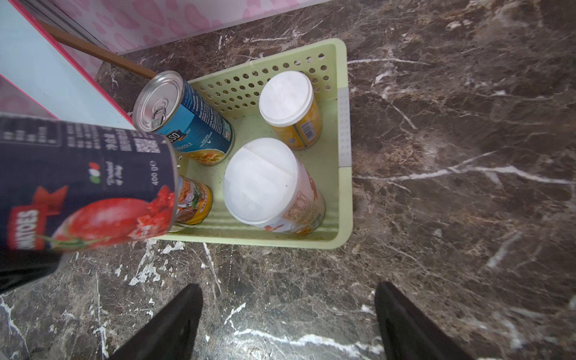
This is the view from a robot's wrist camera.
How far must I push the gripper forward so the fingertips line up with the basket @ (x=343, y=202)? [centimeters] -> 8.0 centimeters from the fingertips.
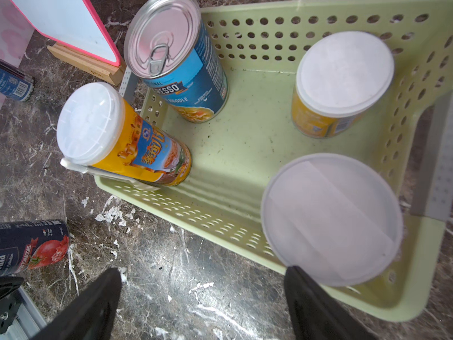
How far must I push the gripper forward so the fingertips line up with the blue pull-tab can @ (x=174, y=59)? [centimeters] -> 13.8 centimeters from the fingertips.
